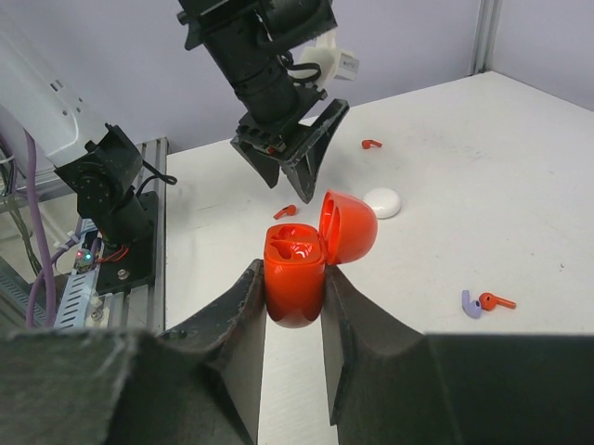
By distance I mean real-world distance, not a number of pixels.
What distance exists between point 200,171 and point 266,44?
1.128 ft

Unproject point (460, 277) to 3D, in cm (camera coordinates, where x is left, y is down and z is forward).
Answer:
(-17.0, 5.5, 37.6)

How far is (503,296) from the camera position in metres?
0.353

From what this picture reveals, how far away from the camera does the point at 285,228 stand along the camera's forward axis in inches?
5.51

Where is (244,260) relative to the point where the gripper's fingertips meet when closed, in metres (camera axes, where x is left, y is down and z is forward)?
(0.064, 0.026, 0.292)

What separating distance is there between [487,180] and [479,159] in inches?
2.15

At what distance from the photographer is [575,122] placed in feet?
1.874

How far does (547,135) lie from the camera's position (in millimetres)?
553

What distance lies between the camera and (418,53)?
31.10 inches

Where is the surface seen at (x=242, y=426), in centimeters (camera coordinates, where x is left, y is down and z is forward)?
(1.2, 4.2, 7.5)

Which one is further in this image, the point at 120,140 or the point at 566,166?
the point at 566,166

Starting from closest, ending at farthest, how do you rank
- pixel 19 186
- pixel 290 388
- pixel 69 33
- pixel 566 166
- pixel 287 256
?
pixel 287 256 → pixel 290 388 → pixel 566 166 → pixel 69 33 → pixel 19 186

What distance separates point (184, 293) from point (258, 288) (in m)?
0.330

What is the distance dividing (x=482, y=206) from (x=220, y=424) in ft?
1.528

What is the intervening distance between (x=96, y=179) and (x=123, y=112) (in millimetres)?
370

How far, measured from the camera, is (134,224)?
47.2 centimetres

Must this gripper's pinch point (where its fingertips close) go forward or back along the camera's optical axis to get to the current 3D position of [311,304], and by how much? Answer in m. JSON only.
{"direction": "back", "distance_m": 0.028}

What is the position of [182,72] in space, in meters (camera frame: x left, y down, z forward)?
(0.223, -0.293, 0.689)

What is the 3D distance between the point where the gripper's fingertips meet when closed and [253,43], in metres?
0.246

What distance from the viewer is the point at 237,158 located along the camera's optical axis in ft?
2.100

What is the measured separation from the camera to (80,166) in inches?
15.51

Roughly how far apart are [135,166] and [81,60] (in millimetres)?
338

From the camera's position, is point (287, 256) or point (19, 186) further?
point (19, 186)

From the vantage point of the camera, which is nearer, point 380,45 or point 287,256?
point 287,256

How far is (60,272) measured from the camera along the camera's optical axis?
490 mm

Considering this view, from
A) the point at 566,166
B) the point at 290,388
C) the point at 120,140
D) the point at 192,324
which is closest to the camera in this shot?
the point at 192,324

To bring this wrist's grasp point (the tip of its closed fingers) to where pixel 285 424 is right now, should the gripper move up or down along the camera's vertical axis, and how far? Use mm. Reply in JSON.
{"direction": "down", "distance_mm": 145}
